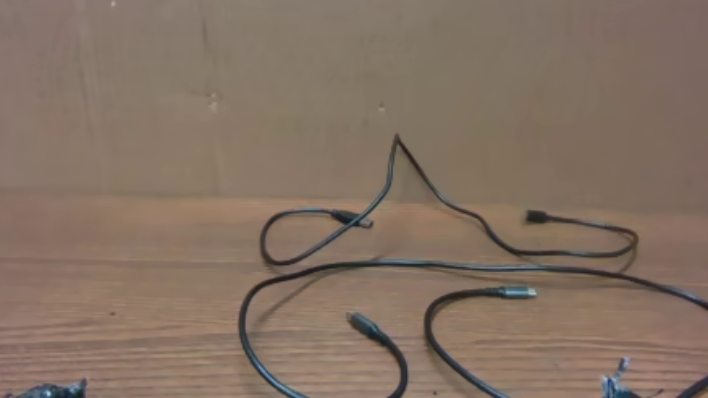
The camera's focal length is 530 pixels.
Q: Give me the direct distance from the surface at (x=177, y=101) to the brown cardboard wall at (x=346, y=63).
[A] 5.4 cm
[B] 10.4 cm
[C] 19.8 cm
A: [C]
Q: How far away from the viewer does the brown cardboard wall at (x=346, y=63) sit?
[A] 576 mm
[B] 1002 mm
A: [A]
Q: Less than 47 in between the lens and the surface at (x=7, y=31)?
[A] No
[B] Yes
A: [B]
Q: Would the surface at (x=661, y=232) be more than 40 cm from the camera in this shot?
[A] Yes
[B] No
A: [A]
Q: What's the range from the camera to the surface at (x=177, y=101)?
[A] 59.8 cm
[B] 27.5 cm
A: [A]
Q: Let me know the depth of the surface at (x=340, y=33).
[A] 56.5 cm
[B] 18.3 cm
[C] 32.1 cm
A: [A]
